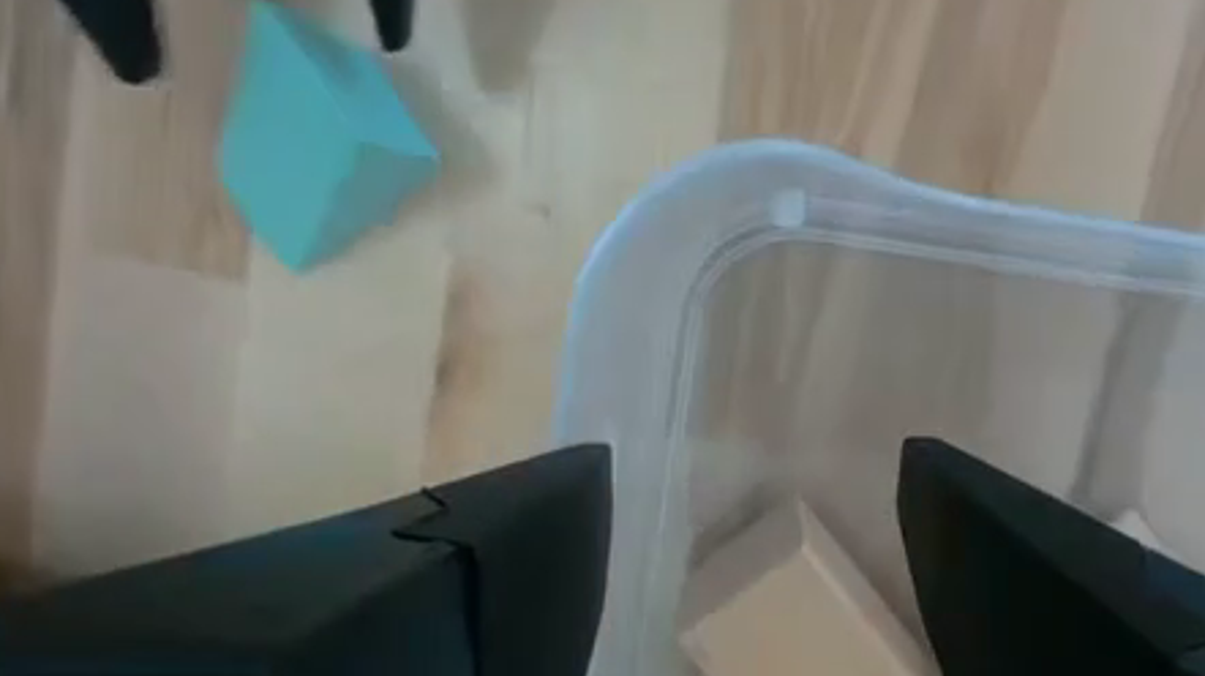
Operator: Tell me if the block at [323, 145] would slide into a 0.07 m opening without touching the sides.
Robot: yep
Operator: Distance of the block at [323, 145] from the lens, in meters?
Robot: around 0.165 m
